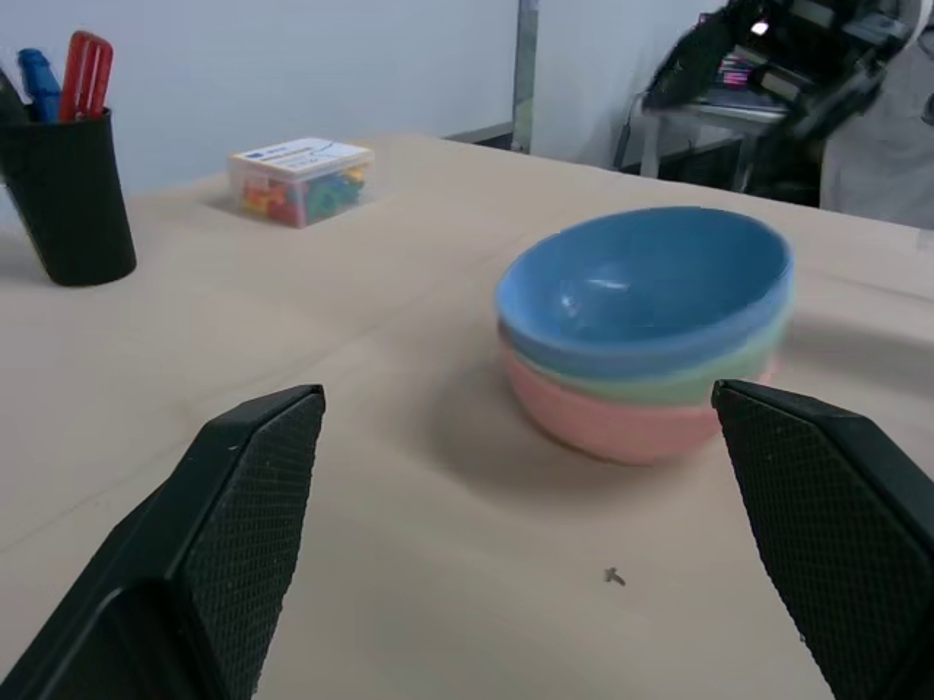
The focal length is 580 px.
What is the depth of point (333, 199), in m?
0.580
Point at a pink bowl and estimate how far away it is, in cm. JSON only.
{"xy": [622, 426], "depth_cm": 25.3}
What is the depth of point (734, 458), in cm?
9.7
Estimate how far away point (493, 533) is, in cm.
24.9
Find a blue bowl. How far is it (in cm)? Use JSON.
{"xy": [650, 286], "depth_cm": 32.6}
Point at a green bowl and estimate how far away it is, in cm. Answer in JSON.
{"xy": [686, 382], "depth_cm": 23.1}
